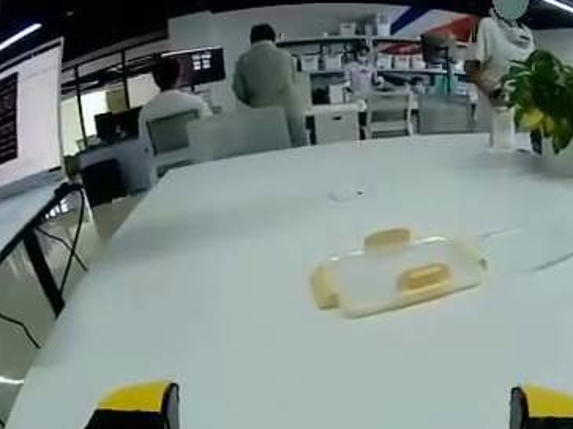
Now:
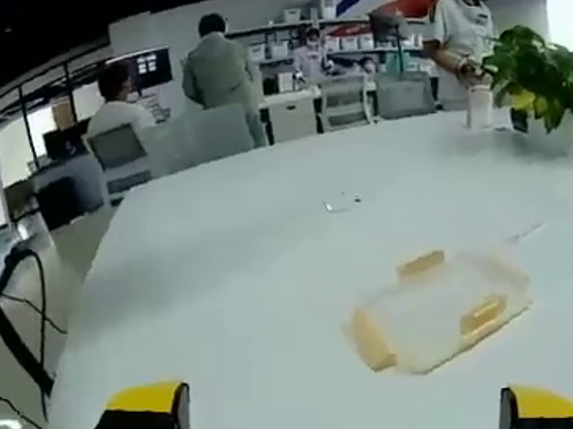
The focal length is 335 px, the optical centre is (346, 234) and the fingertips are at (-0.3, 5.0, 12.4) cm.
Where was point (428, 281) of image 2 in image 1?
[389, 251]
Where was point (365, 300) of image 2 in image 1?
[329, 259]
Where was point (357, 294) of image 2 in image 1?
[326, 254]
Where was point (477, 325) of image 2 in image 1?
[416, 286]
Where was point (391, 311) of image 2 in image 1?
[346, 268]
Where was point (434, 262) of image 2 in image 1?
[399, 238]
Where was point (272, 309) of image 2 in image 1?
[258, 262]
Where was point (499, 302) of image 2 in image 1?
[442, 268]
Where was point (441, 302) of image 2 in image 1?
[391, 266]
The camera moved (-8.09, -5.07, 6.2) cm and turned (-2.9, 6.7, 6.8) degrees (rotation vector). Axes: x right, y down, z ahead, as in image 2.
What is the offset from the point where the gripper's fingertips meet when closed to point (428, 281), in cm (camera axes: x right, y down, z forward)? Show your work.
Match in image 1: (389, 251)
Lens distortion: small
With the camera's turn undone = (389, 251) rotated by (2.9, -6.7, -6.8) degrees = (350, 231)
Parallax in x = 350 - 428 = -78 px
Pixels from centre = 350 - 346 = 4 px
Depth = (focal length · move right - pixels from centre · move ahead) / parallax = (335 · (-8.09) - 4 · 6.2) / (-78) = (-2710.15 - 24.8) / (-78) = -2734.95 / (-78) = 35.1 cm
Right of the camera ≈ 8.8 cm
Down from the camera ≈ 5.1 cm
Offset = (right, down, depth) - fingertips = (8.8, 5.1, 35.1) - (-0.3, 5.0, 12.4) = (9.1, 0.1, 22.7) cm
Would closing now pinch that exact spot? no
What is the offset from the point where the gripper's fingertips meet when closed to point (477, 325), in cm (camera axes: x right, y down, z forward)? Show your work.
Match in image 1: (416, 286)
Lens distortion: too large to triangulate
Depth ≈ 27.6 cm
Right of the camera ≈ 11.7 cm
Down from the camera ≈ 8.2 cm
Offset = (right, down, depth) - fingertips = (11.7, 8.2, 27.6) - (-0.3, 5.0, 12.4) = (12.0, 3.2, 15.2) cm
Would closing now pinch that exact spot? no
